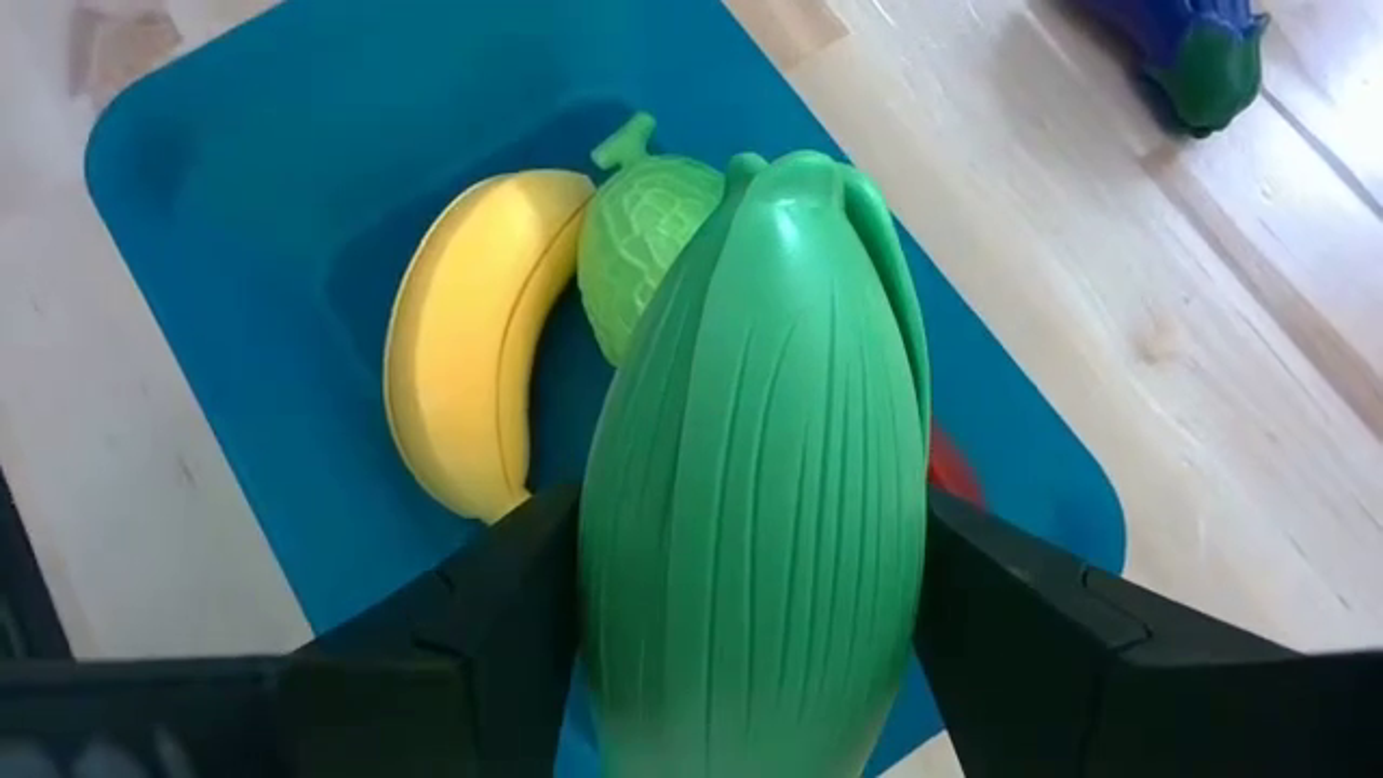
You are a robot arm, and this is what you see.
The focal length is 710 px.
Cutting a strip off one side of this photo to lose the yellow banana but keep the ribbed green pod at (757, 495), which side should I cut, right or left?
left

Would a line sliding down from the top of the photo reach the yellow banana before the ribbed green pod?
yes

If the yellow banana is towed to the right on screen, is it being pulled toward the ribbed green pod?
yes

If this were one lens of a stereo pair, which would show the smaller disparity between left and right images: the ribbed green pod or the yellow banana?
the yellow banana

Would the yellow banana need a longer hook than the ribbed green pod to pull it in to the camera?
yes

